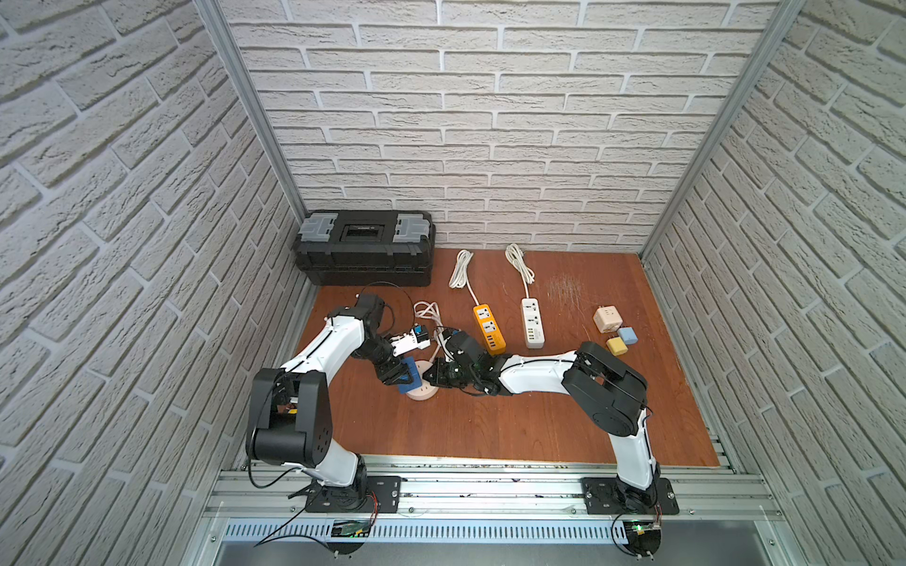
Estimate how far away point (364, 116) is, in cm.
89.9
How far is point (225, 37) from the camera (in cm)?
74.0
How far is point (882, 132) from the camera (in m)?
0.55
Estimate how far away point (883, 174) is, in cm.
54.5
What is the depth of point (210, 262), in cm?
73.0
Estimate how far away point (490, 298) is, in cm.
111.0
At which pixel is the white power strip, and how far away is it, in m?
(535, 338), 0.981 m
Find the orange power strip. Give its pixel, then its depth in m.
(493, 336), 0.981 m
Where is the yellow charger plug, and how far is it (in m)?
(616, 346), 0.976 m
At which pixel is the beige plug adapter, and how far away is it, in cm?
(608, 319), 99.7 cm
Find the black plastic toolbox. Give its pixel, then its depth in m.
(377, 248), 1.006 m
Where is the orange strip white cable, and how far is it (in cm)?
(458, 279), 110.1 cm
